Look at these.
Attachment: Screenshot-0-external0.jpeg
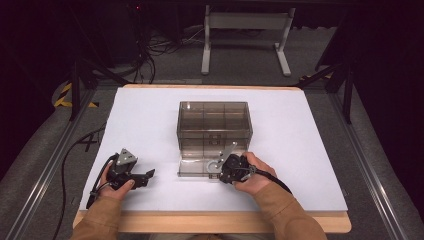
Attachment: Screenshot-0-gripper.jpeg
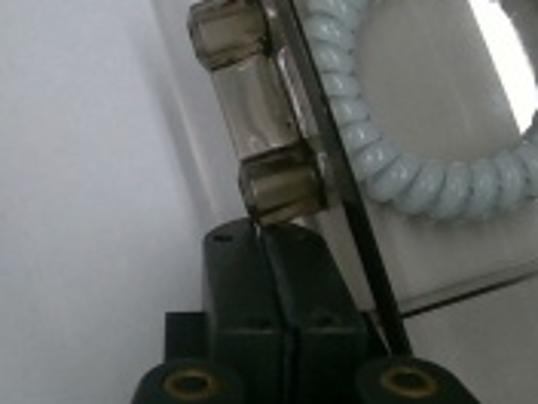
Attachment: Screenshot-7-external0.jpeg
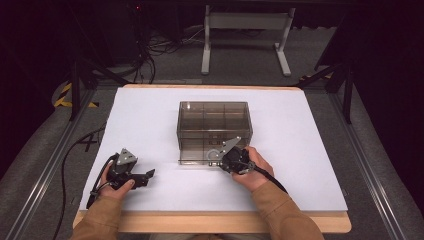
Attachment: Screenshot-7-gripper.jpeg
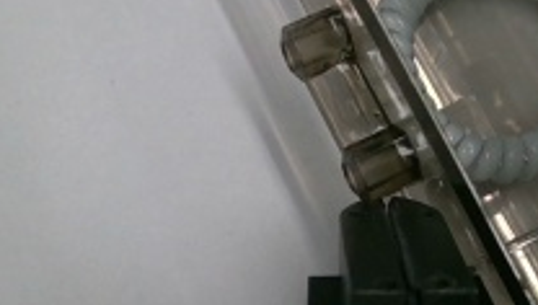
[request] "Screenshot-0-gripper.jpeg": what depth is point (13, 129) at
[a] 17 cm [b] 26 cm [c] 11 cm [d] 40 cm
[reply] c
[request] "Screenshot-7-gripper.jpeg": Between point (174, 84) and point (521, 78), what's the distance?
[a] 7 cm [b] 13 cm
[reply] a
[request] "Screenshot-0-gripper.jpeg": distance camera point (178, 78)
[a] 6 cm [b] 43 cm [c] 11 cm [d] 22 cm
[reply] c
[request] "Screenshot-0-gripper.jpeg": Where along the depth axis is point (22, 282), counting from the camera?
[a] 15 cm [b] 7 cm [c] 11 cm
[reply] c
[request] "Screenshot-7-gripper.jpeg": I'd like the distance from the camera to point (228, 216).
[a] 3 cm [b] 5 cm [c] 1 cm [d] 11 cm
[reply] d
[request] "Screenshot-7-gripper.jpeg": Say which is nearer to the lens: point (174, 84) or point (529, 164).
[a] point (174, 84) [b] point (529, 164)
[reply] b
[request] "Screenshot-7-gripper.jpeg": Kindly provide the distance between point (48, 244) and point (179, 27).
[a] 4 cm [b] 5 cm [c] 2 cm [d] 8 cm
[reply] b
